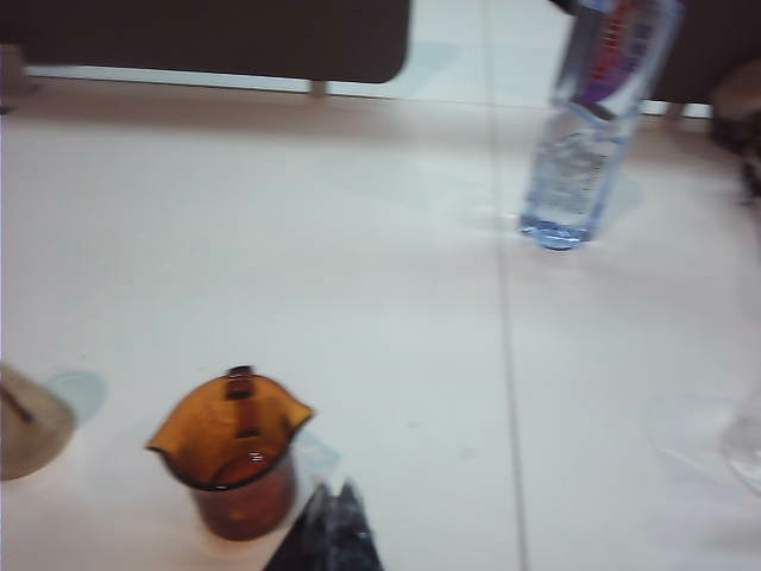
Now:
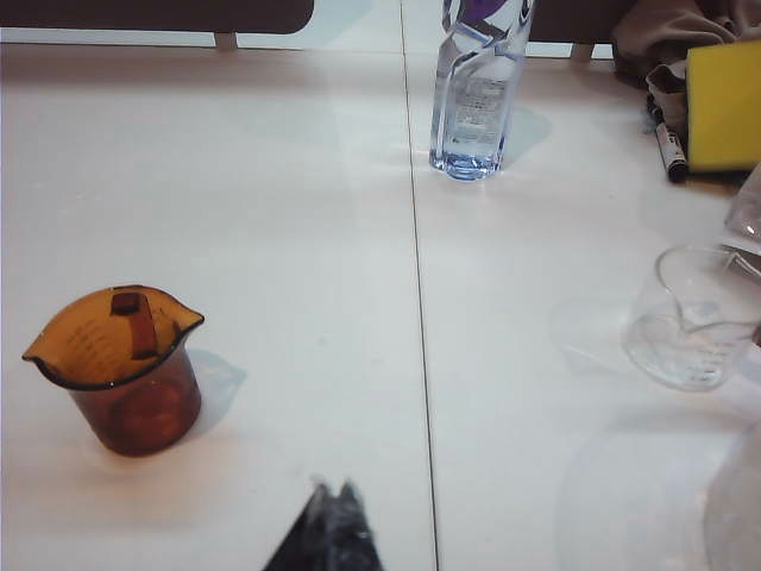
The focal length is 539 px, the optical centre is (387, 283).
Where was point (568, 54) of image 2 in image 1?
[660, 111]
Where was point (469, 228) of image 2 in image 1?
[559, 306]
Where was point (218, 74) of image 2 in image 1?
[308, 122]
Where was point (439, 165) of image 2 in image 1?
[528, 232]
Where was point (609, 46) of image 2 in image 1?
[703, 106]
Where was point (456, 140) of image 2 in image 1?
[549, 210]
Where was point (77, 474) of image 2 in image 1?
[183, 550]
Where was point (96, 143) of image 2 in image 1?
[197, 193]
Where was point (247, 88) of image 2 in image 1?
[337, 139]
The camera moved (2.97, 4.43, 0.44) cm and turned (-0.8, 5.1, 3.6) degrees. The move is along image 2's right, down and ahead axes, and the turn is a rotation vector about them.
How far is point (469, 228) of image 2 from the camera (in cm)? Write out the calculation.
Same point in image 1: (559, 306)
Lens distortion: small
Corrected for the turn = (559, 306) rotated by (0.8, -5.1, -3.6) degrees = (508, 289)
Shift in y = 289 − 228 = 61 px
Pixels from centre = 289 − 283 = 6 px
Depth = (focal length × move down − pixels from centre × move ahead) / shift = (539 × 4.43 − 6 × 0.44) / 61 = (2387.77 − 2.64) / 61 = 2385.13 / 61 = 39.1 cm
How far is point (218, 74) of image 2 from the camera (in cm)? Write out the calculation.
Same point in image 1: (308, 122)
Lens distortion: small
Corrected for the turn = (308, 122) rotated by (0.8, -5.1, -3.6) degrees = (247, 118)
Shift in y = 118 − 74 = 44 px
Pixels from centre = 118 − 283 = -165 px
Depth = (focal length × move down − pixels from centre × move ahead) / shift = (539 × 4.43 − (-165) × 0.44) / 44 = (2387.77 − (-72.6)) / 44 = 2460.37 / 44 = 55.9 cm
